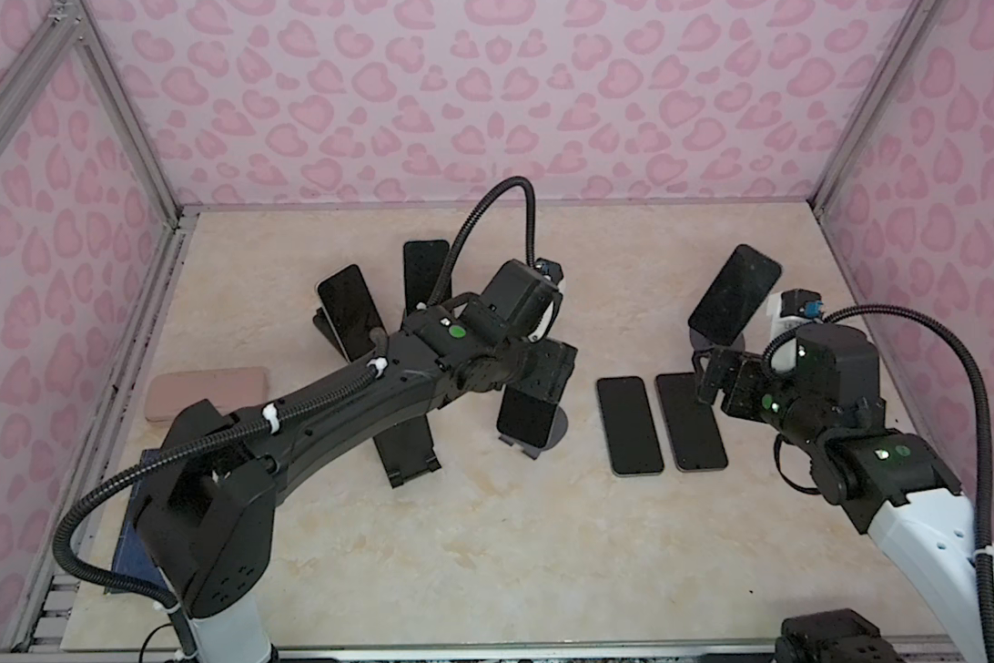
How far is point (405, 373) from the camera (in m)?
0.56
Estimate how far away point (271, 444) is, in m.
0.47
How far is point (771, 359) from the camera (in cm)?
68.5
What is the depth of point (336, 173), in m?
1.21
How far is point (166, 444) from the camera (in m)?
0.48
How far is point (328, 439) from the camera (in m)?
0.50
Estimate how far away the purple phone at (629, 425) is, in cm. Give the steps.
Physical size ~ 14.0 cm
Opposite edges: (618, 376), (640, 474)
Apparent size = sqrt((640 - 618)**2 + (474 - 376)**2) = 100 px
Focal length ~ 680 px
Depth = focal length * physical size / apparent size = 680 * 14.0 / 100 = 95.2 cm
